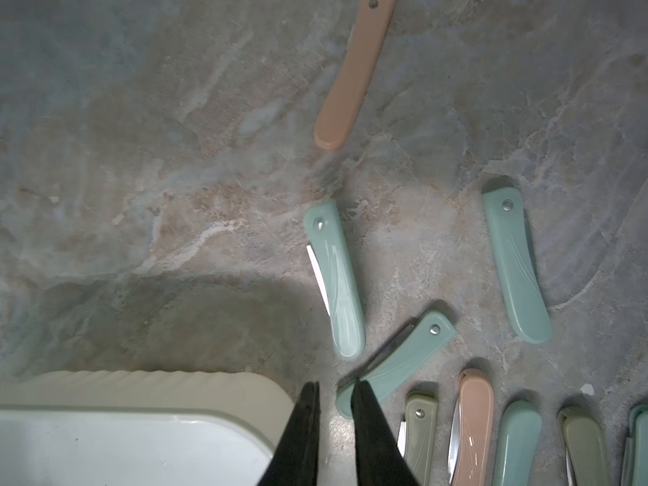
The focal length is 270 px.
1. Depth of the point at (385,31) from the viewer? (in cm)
Roughly 17.9 centimeters from the viewpoint.
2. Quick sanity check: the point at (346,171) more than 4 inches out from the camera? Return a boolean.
true
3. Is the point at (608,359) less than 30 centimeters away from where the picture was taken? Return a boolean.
true
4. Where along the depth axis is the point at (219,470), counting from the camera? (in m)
Close to 0.213 meters.
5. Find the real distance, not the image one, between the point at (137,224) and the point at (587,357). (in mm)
They're about 333 millimeters apart.
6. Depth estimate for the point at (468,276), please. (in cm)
Depth: 19.0 centimeters.
